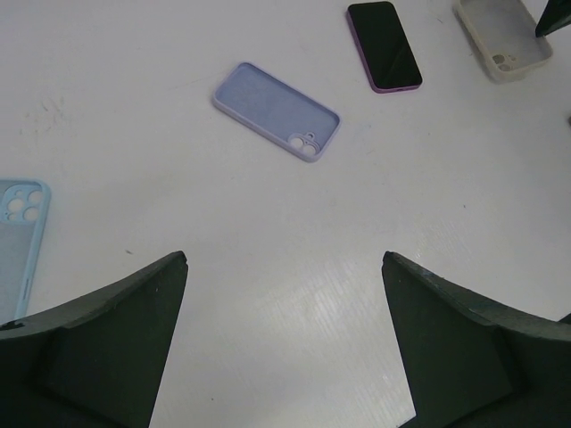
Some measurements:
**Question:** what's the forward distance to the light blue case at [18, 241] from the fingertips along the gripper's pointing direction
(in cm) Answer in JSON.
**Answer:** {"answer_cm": 12.2}

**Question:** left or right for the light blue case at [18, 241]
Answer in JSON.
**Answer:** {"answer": "left"}

